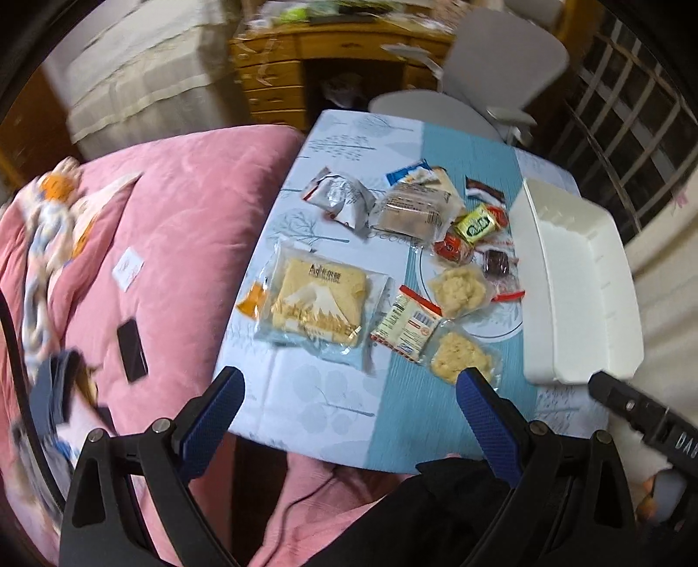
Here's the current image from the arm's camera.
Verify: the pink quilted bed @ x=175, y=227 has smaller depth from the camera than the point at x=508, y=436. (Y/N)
N
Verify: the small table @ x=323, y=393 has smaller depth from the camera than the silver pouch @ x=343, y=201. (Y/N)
Y
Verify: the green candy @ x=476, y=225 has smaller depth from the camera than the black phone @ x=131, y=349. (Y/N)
Y
